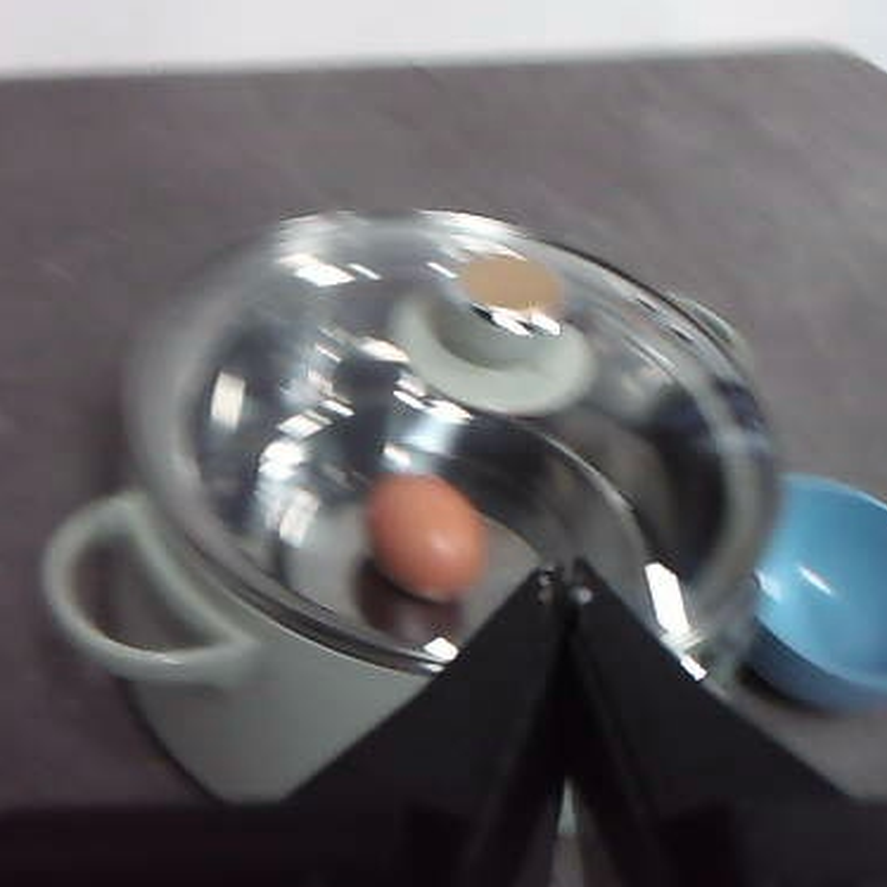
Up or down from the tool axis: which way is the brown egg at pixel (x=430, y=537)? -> Go down.
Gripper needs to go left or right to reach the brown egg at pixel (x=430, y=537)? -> Left for the brown egg at pixel (x=430, y=537).
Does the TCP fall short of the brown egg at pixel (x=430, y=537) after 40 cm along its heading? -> no
